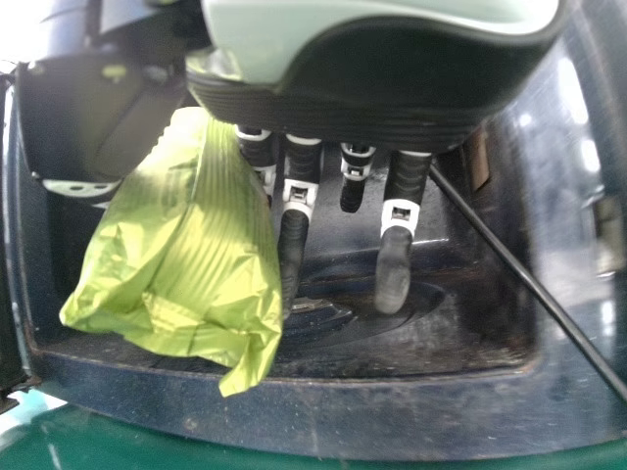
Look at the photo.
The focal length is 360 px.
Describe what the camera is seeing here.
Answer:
A robot hand with black and white jointed fingers reaches down from the top of the picture over a dark, shiny recessed surface. A crinkled, shiny yellow-green packet is beside the fingers. A thin black rod or cable runs down toward the right edge, and there is a strip of green along the bottom.
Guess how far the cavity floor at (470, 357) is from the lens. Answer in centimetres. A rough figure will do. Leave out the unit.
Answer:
13
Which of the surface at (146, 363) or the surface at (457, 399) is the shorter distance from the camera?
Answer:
surface at (457, 399)
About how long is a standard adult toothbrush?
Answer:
A standard adult toothbrush is about 19 centimetres long.
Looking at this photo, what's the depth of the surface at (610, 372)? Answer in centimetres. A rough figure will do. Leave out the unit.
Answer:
10
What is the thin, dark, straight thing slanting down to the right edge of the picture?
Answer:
It looks like a thin black rod or cable.
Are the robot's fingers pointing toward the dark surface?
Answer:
Yes, they point down toward it.
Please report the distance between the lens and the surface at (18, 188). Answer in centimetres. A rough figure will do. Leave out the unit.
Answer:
19
